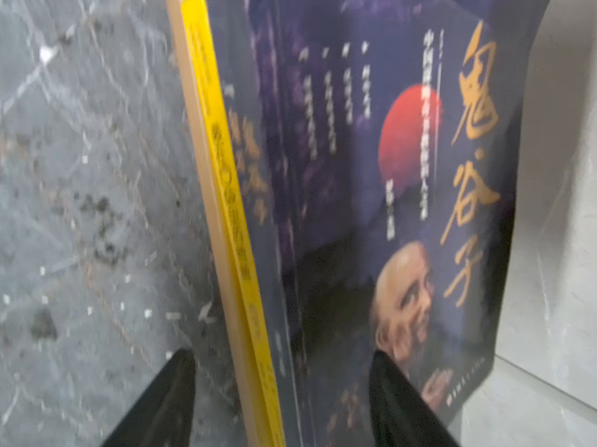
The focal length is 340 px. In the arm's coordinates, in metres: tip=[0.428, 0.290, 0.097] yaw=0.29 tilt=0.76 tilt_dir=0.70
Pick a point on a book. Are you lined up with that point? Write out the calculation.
Book: pixel (359, 76)
Going straight down, the gripper lands at: (170, 261)
Offset right in the image ≈ 0.029 m
Offset up in the image ≈ 0.075 m
Image right, in the arm's axes = (cos(yaw), sin(yaw)) = (cos(0.29), sin(0.29)) = (0.958, 0.286)
Image up, in the arm's axes = (-sin(yaw), cos(yaw)) = (-0.286, 0.958)
Move = offset right × image right + offset up × image up = 0.029 × (0.958, 0.286) + 0.075 × (-0.286, 0.958) = (0.006, 0.080) m
New position = tip + move = (0.428, 0.290) + (0.006, 0.080) = (0.434, 0.370) m
Distance to move = √(0.006² + 0.080²) = 0.080 m
Lined up (within 0.02 m)? 0.080 ≥ 0.02, so no
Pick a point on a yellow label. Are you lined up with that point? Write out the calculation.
Yellow label: pixel (195, 5)
Going straight down, the gripper lands at: (170, 261)
Offset right in the image ≈ -0.006 m (measured parallel to the ground, though from here the point appears right of the landing spot)
Offset up in the image ≈ 0.094 m
Image right, in the arm's axes = (cos(yaw), sin(yaw)) = (cos(0.29), sin(0.29)) = (0.958, 0.286)
Image up, in the arm's axes = (-sin(yaw), cos(yaw)) = (-0.286, 0.958)
Move = offset right × image right + offset up × image up = -0.006 × (0.958, 0.286) + 0.094 × (-0.286, 0.958) = (-0.033, 0.088) m
New position = tip + move = (0.428, 0.290) + (-0.033, 0.088) = (0.395, 0.378) m
Distance to move = √((-0.033)² + 0.088²) = 0.094 m
Lined up (within 0.02 m)? 0.094 ≥ 0.02, so no
